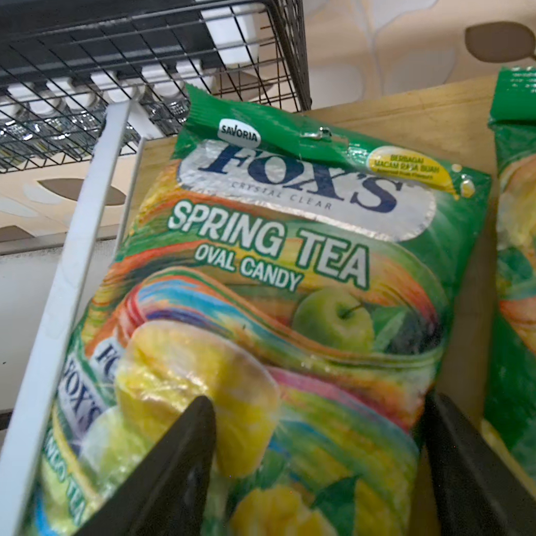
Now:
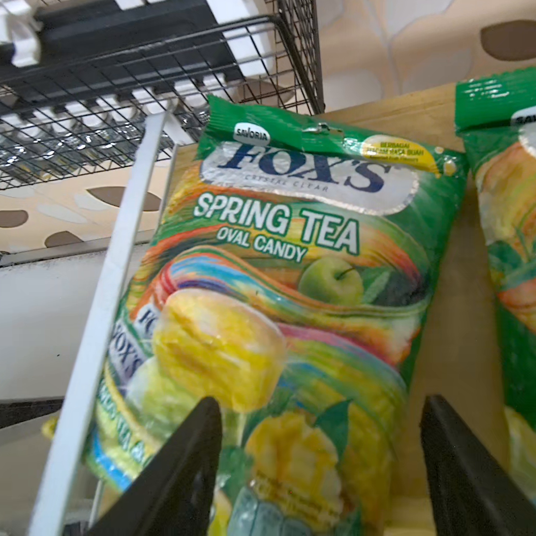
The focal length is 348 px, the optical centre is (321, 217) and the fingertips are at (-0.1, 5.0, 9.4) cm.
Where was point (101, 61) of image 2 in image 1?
[50, 36]
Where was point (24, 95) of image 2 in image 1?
out of view
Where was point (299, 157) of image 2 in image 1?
[296, 165]
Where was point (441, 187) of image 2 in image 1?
[460, 211]
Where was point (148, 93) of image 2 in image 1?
[110, 78]
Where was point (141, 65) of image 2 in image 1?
[102, 45]
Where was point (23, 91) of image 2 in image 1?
out of view
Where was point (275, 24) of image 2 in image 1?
[265, 5]
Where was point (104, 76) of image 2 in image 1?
[54, 55]
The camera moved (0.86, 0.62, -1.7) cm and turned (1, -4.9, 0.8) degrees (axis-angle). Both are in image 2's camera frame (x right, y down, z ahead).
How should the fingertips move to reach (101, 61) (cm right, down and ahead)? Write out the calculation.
Match in image 1: (50, 36)
Lens distortion: small
Corrected for the turn = (50, 36) rotated by (-1, 4.9, -0.8) degrees = (95, 57)
Shift in x = 95 − 101 = -6 px, too small to triangulate
Estimated depth ≈ 16.9 cm
Right of the camera ≈ -10.8 cm
Down from the camera ≈ -7.1 cm
From the fingertips = (right, down, depth) − fingertips = (-10.8, -7.1, 16.9) − (-0.1, 5.0, 9.4) = (-10.7, -12.1, 7.5) cm
Between the fingers? no
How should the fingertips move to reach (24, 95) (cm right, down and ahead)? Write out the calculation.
Match in image 1: out of view, so can't triangulate
Estimated depth ≈ 19.4 cm
Right of the camera ≈ -16.7 cm
Down from the camera ≈ -6.3 cm
From the fingertips = (right, down, depth) − fingertips = (-16.7, -6.3, 19.4) − (-0.1, 5.0, 9.4) = (-16.6, -11.3, 10.0) cm
Between the fingers? no
